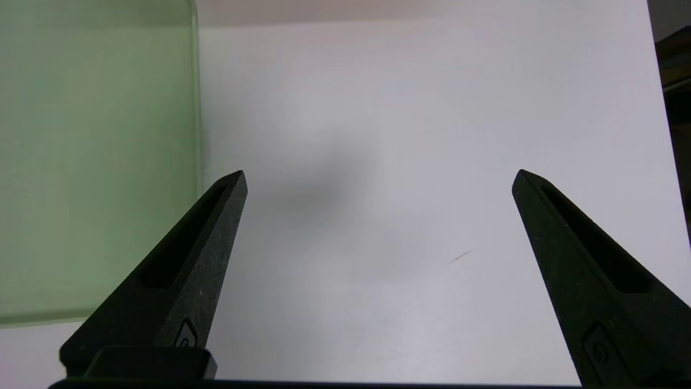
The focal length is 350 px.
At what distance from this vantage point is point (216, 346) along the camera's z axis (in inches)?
10.34

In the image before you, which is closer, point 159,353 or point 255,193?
point 159,353

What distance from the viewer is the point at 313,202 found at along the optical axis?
0.281 metres

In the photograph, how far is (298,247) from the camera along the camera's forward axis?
0.904 feet

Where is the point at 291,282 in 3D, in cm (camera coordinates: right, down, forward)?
(-4.4, 6.6, 27.2)

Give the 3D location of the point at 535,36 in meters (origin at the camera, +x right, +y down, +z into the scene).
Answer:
(0.169, -0.145, 0.314)

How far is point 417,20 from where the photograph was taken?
1.007 feet

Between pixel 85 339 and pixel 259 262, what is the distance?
21.4cm

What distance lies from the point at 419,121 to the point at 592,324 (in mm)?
238

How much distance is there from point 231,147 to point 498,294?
0.246 m

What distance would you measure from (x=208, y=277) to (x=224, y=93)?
0.236m

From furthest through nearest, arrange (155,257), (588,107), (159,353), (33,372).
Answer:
(588,107) > (33,372) > (155,257) > (159,353)

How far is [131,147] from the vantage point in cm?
27.4

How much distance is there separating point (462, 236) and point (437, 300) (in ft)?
0.181

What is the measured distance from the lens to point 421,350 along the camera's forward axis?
0.272 metres

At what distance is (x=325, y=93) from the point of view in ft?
0.960

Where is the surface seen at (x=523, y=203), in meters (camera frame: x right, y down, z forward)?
(0.056, 0.002, 0.112)

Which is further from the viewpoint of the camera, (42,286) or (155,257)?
(42,286)

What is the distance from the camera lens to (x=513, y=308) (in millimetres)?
281

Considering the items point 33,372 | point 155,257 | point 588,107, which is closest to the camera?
point 155,257

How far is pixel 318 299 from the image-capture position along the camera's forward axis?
10.70 inches

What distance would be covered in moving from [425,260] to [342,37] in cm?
20.1

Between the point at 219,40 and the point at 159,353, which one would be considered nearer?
the point at 159,353
